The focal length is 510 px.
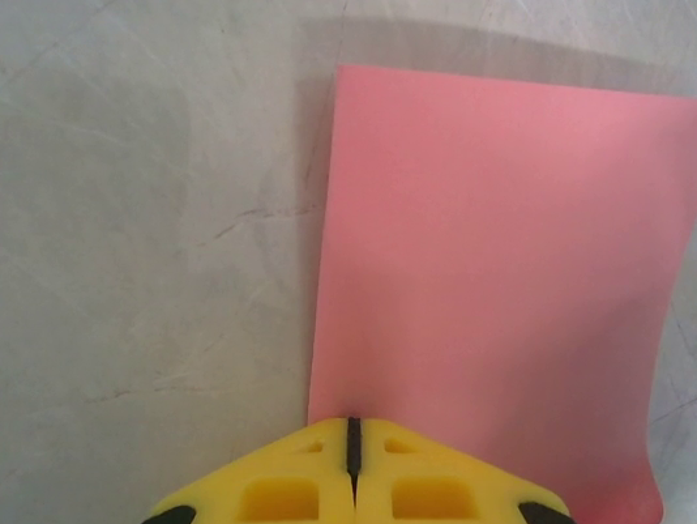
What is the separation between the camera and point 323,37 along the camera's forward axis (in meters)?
0.080

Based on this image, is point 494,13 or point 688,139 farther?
point 688,139

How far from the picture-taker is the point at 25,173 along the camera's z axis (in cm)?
6.6

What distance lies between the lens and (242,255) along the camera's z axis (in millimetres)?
80

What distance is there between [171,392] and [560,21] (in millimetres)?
100

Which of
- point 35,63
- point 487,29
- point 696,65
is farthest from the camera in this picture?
point 696,65

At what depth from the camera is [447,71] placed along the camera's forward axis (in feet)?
0.299

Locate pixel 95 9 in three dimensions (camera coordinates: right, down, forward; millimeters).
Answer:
(-33, -33, 66)

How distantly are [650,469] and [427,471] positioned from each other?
10.7 cm

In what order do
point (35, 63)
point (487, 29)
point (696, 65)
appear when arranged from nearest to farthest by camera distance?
point (35, 63) → point (487, 29) → point (696, 65)

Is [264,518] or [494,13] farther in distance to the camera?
[494,13]

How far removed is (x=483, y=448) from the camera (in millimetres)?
111

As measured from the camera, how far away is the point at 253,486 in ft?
0.230

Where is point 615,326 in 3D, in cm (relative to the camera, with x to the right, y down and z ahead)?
(6.5, 1.6, 12.4)

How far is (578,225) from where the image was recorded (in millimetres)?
111

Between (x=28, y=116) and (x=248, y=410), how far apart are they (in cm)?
5.4

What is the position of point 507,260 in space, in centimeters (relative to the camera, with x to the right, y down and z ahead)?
(3.2, 0.0, 10.3)

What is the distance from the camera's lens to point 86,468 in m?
0.075

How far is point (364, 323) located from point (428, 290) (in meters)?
0.014

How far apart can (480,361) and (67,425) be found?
0.075 m

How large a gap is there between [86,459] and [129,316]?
2.2 centimetres

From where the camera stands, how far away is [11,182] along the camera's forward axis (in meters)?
0.065
